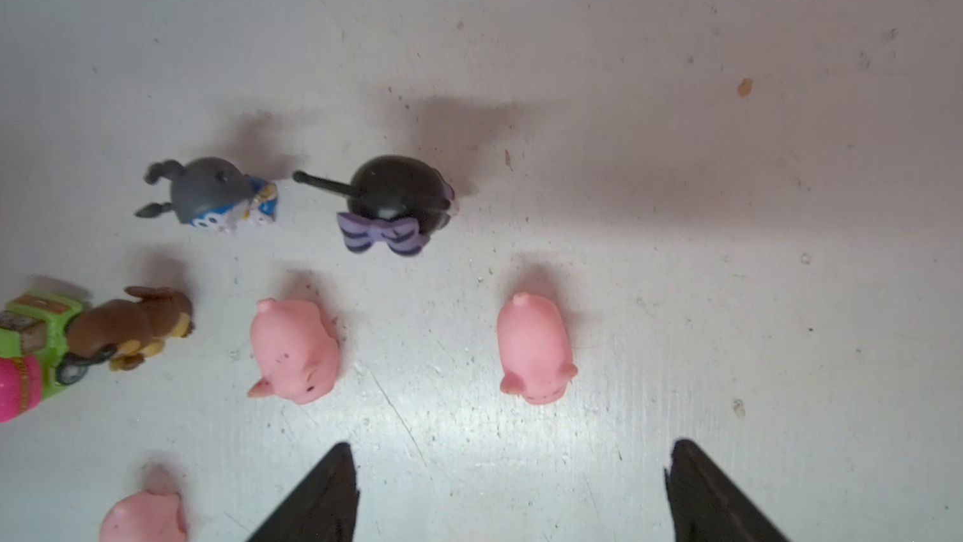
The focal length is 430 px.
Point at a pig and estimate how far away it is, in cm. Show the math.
Pixel: (534, 351)
Endpoints: (499, 350), (571, 345)
Size in pixels = sqrt((571 - 499)^2 + (350 - 345)^2) = 72 px
Real size ≈ 3.2 cm
Depth = focal length * real size / size in pixels = 430 * 3.2 / 72 = 19.1 cm
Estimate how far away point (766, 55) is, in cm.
19.4
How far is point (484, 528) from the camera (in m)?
0.215
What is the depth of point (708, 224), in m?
0.199
